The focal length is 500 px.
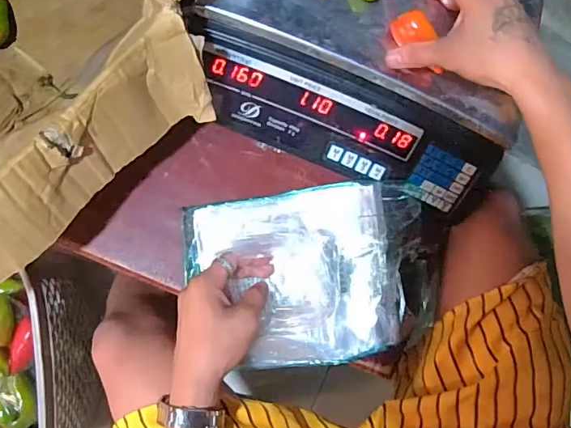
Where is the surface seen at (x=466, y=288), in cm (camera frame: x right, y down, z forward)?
(19.6, 7.6, 51.0)

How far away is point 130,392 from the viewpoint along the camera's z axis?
17.52 inches

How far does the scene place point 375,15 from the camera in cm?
45.8

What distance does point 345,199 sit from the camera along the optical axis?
0.525 metres

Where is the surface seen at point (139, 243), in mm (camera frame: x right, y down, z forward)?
(-152, 30, 509)

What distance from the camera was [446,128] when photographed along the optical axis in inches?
18.59

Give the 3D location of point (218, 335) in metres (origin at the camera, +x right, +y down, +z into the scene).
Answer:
(-0.057, 0.105, 0.424)

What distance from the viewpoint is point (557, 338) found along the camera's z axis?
0.449m

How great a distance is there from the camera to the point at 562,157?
327 mm

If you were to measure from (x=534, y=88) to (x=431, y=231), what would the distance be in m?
0.226

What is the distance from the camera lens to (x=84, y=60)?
1.707 feet

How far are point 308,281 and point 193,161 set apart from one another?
17.5 cm

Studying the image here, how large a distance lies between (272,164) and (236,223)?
77mm

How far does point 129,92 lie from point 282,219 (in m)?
0.210

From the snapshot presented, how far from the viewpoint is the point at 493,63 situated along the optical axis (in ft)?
1.173

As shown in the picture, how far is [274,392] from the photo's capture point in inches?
39.36
